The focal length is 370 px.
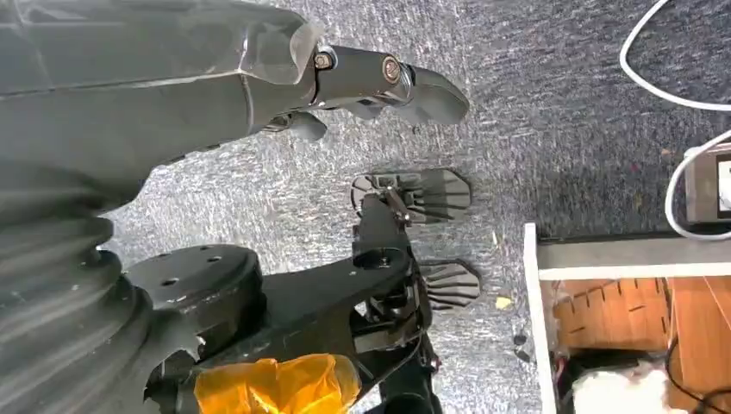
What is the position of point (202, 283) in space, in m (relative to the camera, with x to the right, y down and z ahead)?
(-0.103, 0.046, 0.224)

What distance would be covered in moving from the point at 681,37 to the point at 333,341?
0.583 metres

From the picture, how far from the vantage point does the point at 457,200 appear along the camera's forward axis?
0.670 meters

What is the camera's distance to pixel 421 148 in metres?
0.679

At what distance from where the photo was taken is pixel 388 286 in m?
0.308

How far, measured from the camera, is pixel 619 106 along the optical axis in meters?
0.532

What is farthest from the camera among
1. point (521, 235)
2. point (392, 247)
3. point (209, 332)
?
point (521, 235)

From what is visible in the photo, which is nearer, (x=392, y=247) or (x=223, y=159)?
(x=392, y=247)

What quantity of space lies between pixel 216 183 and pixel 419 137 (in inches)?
21.89

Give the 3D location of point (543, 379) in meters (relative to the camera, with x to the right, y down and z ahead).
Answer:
(0.265, 0.264, 0.563)

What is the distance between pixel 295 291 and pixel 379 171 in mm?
465

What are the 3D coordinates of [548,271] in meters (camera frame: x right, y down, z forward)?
(0.252, 0.089, 0.522)

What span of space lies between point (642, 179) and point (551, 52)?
235 millimetres

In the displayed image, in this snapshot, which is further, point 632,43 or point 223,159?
point 223,159

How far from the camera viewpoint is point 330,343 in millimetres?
266

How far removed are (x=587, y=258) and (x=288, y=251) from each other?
63.5cm

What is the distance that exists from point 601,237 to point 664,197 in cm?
10.2

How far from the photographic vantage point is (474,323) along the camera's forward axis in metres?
0.743

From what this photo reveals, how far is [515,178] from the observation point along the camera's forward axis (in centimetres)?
62.5

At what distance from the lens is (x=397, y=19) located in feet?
2.066

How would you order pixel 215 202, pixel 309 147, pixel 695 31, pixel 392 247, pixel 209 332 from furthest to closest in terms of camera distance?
pixel 215 202 → pixel 309 147 → pixel 695 31 → pixel 392 247 → pixel 209 332

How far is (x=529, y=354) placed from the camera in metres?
0.655

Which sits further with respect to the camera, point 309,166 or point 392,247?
point 309,166
